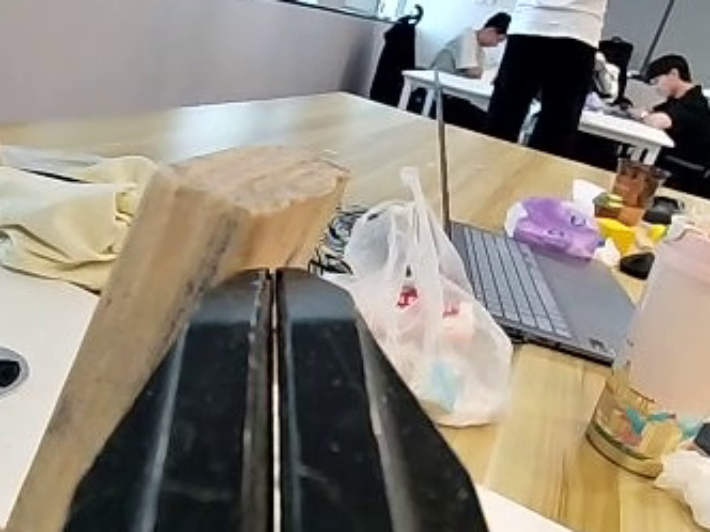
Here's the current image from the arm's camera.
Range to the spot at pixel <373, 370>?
roughly 72mm

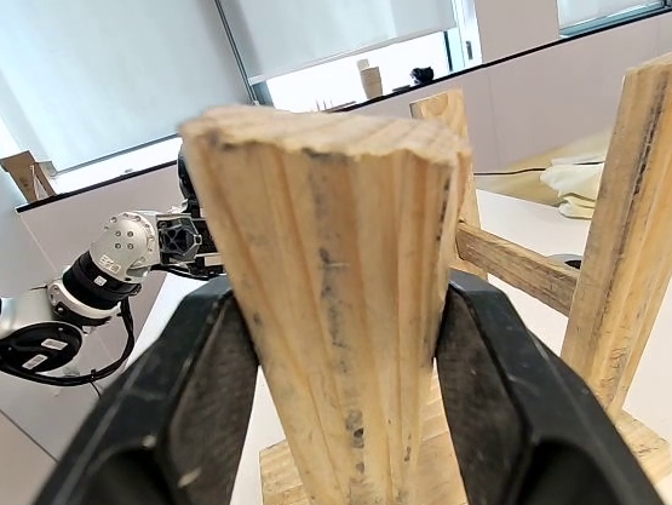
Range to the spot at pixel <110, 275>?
roughly 359mm

